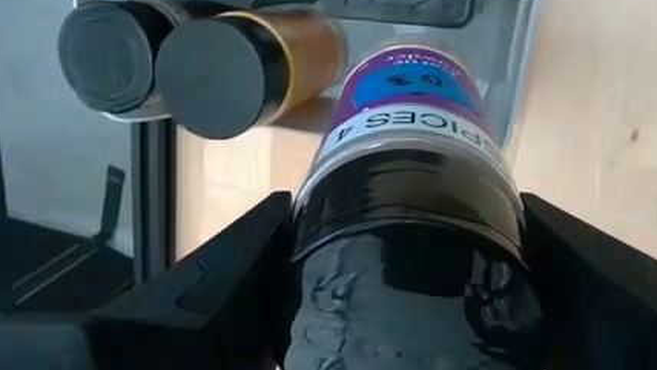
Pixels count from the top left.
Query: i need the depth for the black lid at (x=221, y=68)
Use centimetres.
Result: 17.4 cm.
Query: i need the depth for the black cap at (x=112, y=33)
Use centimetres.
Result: 18.4 cm.
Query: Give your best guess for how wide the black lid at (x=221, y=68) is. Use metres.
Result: roughly 0.046 m
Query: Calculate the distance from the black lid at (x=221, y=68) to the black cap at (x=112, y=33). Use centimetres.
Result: They're about 4.7 cm apart.
